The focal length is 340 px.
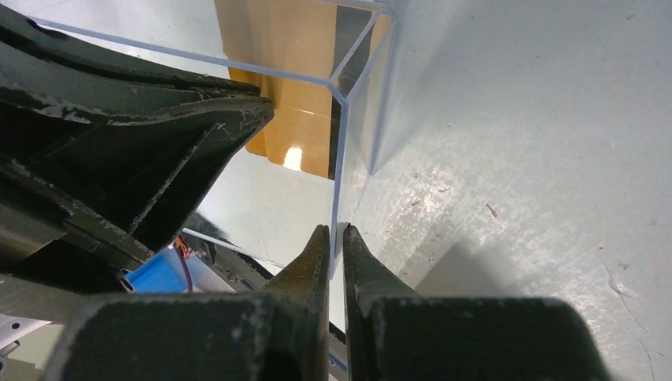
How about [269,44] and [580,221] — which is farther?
[269,44]

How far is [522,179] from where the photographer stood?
0.426ft

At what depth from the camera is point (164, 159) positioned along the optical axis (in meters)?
0.116

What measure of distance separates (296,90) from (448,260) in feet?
0.386

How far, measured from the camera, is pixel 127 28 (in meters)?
0.239

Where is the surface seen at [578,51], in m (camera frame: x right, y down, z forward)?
(0.068, -0.040, 0.096)

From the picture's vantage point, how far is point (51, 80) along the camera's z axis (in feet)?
0.231

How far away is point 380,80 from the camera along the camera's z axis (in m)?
0.137

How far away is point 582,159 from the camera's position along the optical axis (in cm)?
11.2

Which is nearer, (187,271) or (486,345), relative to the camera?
(486,345)

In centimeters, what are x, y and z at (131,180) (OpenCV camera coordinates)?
(-6.8, -0.4, 11.1)

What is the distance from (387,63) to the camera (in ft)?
0.437

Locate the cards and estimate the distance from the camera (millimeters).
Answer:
(305, 127), 163 millimeters

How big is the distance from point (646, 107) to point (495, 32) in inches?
1.85

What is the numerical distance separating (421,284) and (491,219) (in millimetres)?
77

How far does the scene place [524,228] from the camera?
143 mm

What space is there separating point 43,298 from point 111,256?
22 mm

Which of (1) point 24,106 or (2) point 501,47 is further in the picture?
(2) point 501,47
